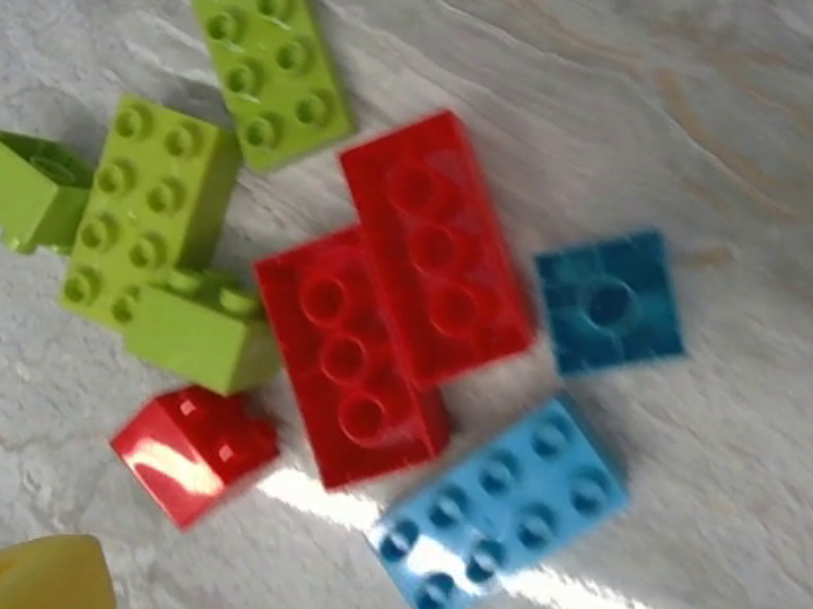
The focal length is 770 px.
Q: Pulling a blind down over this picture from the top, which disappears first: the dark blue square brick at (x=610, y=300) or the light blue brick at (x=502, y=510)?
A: the dark blue square brick
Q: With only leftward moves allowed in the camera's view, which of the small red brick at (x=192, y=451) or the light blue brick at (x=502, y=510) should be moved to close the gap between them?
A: the light blue brick
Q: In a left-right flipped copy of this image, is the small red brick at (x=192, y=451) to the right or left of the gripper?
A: right
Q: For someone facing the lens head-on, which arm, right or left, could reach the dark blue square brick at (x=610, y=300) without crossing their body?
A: left
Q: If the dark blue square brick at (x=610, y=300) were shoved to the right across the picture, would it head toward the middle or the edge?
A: the edge
